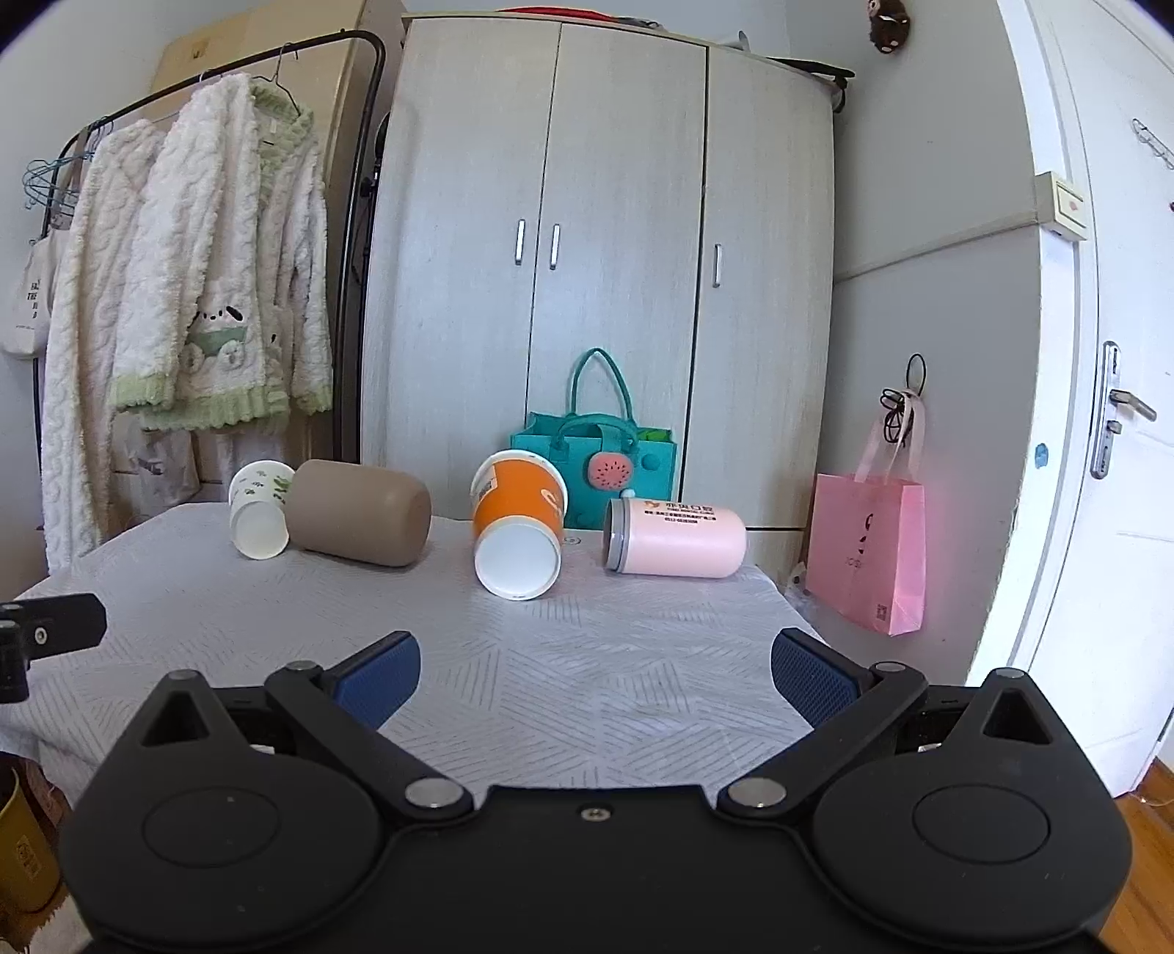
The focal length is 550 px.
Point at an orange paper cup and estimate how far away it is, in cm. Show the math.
Position in the image: (519, 492)
Edge pixels: (474, 525), (563, 525)
Apparent size = 563 - 474 = 89 px
Actual size ≈ 6.3 cm
Depth = focal length · actual size / apparent size = 550 · 6.3 / 89 = 38.9 cm
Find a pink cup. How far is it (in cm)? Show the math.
Position in the image: (658, 538)
Edge pixels: (604, 534), (746, 542)
Apparent size = √((746 - 604)² + (542 - 534)²) = 142 px
Actual size ≈ 11.5 cm
Depth = focal length · actual size / apparent size = 550 · 11.5 / 142 = 44.5 cm
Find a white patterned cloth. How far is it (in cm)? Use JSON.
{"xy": [613, 680], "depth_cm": 28.4}
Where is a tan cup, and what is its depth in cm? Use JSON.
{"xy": [368, 514], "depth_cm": 37.7}
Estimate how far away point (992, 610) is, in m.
0.64
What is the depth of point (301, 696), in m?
0.07
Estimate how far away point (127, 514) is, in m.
1.13
